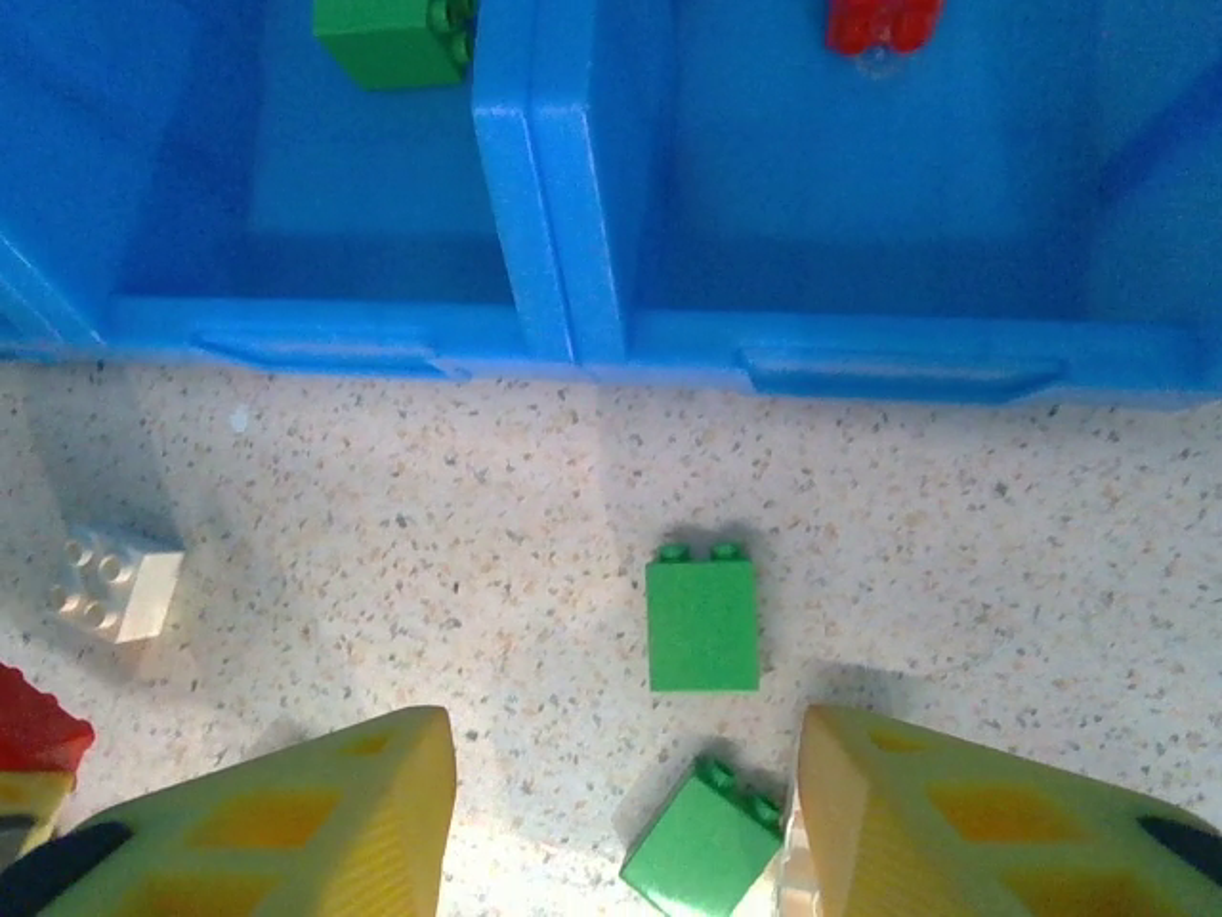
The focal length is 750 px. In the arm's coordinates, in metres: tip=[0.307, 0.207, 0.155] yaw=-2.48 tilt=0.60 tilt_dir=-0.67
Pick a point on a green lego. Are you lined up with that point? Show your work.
Green lego: at (701, 602)
Spot straight below the gripper: (694, 636)
Error right in the picture ≈ 0.002 m
Error up in the picture ≈ 0.010 m
Picture right, in the arm's axes = (cos(yaw), sin(yaw)) = (cos(-2.48), sin(-2.48)) = (-0.789, -0.614)
Picture up, in the arm's axes = (-sin(yaw), cos(yaw)) = (0.614, -0.789)
Move = error right × picture right + error up × picture up = 0.002 × (-0.789, -0.614) + 0.010 × (0.614, -0.789) = (0.005, -0.009) m
Target = tip + move = (0.307, 0.207) + (0.005, -0.009) = (0.312, 0.198) m
Length of the move = √(0.005² + (-0.009)²) = 0.010 m
Lined up (within 0.02 m)? 0.010 < 0.02, so yes
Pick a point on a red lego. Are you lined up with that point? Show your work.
Red lego: at (41, 736)
Spot straight below the gripper: (694, 636)
Error right in the picture ≈ -0.185 m
Error up in the picture ≈ -0.027 m
Picture right, in the arm's axes = (cos(yaw), sin(yaw)) = (cos(-2.48), sin(-2.48)) = (-0.789, -0.614)
Picture up, in the arm's axes = (-sin(yaw), cos(yaw)) = (0.614, -0.789)
Move = error right × picture right + error up × picture up = -0.185 × (-0.789, -0.614) + (-0.027) × (0.614, -0.789) = (0.129, 0.135) m
Target = tip + move = (0.307, 0.207) + (0.129, 0.135) = (0.436, 0.342) m
Length of the move = √(0.129² + 0.135²) = 0.187 m
Lined up (within 0.02 m)? 0.187 ≥ 0.02, so no
